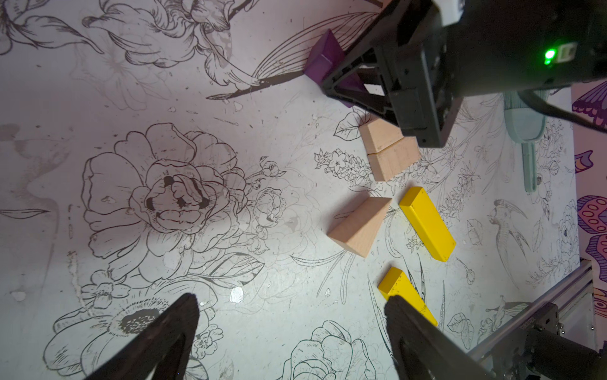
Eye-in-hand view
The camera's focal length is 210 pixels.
Query: Needed: the hand-frame displacement taking the fingertips to the beige square.
(A) 0.099 metres to the right, then 0.018 metres up, then 0.151 metres forward
(B) 0.099 metres to the left, then 0.018 metres up, then 0.151 metres forward
Result: (A)
Query: Test item: indicate whether the beige wedge is located left or right of the gripper.
(A) right
(B) left
Result: (A)
Query: What's the camera's distance to the beige wedge?
(A) 0.193 metres
(B) 0.097 metres
Result: (A)
